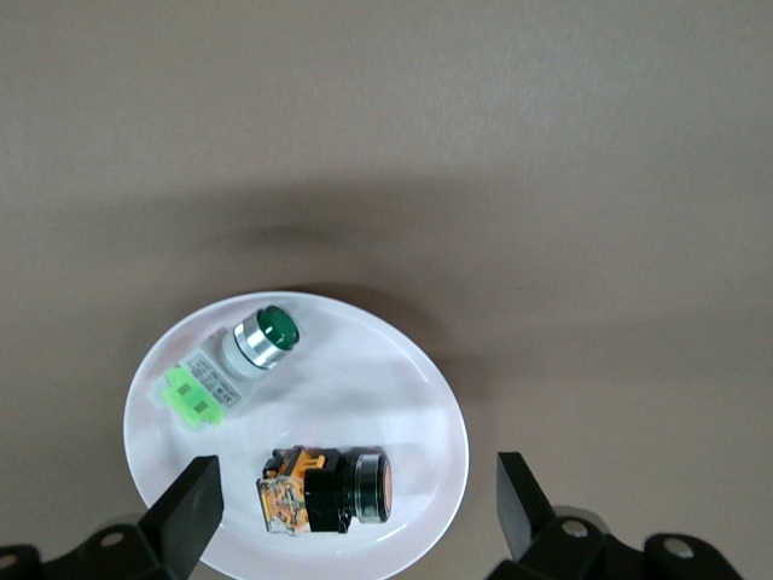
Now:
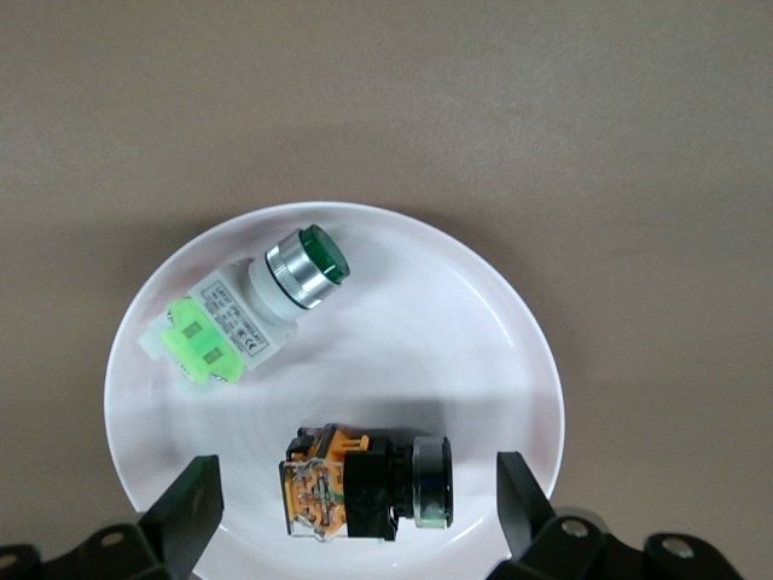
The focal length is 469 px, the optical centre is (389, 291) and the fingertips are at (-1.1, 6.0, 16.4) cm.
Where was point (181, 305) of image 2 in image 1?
[174, 372]
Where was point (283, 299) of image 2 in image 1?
[248, 364]
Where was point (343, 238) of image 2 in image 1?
[295, 308]
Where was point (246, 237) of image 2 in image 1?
[222, 313]
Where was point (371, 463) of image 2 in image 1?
[324, 478]
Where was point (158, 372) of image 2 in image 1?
[163, 416]
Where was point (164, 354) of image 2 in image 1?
[165, 405]
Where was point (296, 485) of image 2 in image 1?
[270, 496]
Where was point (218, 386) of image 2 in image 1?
[207, 426]
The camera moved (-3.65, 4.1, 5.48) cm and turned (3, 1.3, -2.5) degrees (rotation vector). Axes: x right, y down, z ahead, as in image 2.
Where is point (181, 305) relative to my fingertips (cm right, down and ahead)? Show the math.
In image 1: (174, 372)
Lens distortion: small
With the camera's turn undone = (174, 372) rotated by (-3, -1.3, 2.5) degrees = (155, 389)
Parallax in y = 389 − 305 = 84 px
Pixels from centre = 389 − 291 = 98 px
Depth = (focal length × move down − pixels from centre × move ahead) / parallax = (469 × 4.1 − 98 × 5.48) / 84 = (1922.9 − 537.04) / 84 = 1385.86 / 84 = 16.5 cm
Right of the camera = (x − centre x) × depth / focal length = (181 − 389) × 16.5 / 469 = -7.3 cm
Down from the camera = (y − centre y) × depth / focal length = (305 − 291) × 16.5 / 469 = 0.5 cm
Offset = (right, down, depth) − fingertips = (-7.3, 0.5, 16.5) − (-1.1, 6.0, 16.4) = (-6.2, -5.5, 0.1) cm
Between the fingers? no
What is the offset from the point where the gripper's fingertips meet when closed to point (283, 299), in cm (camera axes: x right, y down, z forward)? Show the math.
In image 1: (248, 364)
Lens distortion: small
With the camera's turn undone = (248, 364) rotated by (-3, -1.3, 2.5) degrees = (231, 383)
Parallax in y = 383 − 299 = 84 px
Pixels from centre = 383 − 291 = 92 px
Depth = (focal length × move down − pixels from centre × move ahead) / parallax = (469 × 4.1 − 92 × 5.48) / 84 = (1922.9 − 504.16) / 84 = 1418.74 / 84 = 16.9 cm
Right of the camera = (x − centre x) × depth / focal length = (283 − 389) × 16.9 / 469 = -3.8 cm
Down from the camera = (y − centre y) × depth / focal length = (299 − 291) × 16.9 / 469 = 0.3 cm
Offset = (right, down, depth) − fingertips = (-3.8, 0.3, 16.9) − (-1.1, 6.0, 16.4) = (-2.7, -5.7, 0.5) cm
Between the fingers? no
